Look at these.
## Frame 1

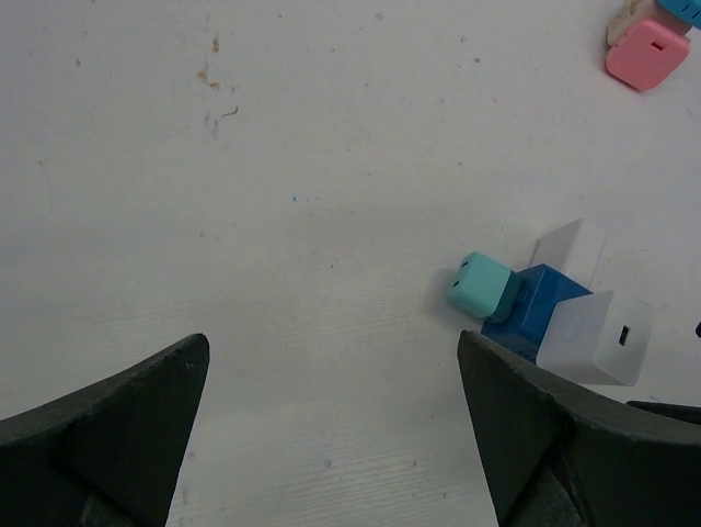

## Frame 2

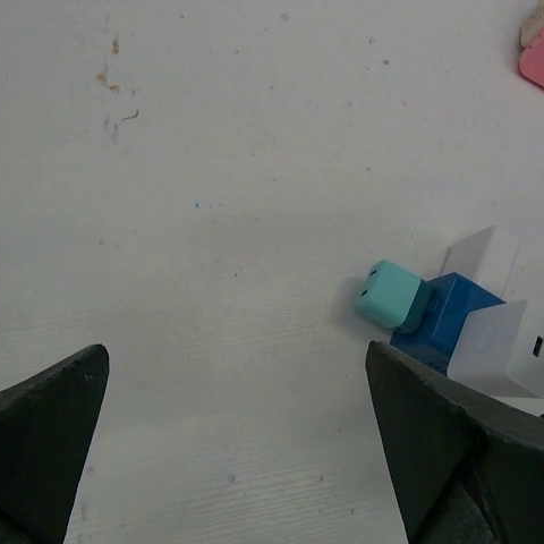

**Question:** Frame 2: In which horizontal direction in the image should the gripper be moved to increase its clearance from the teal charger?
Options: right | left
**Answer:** left

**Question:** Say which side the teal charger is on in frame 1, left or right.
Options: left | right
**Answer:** right

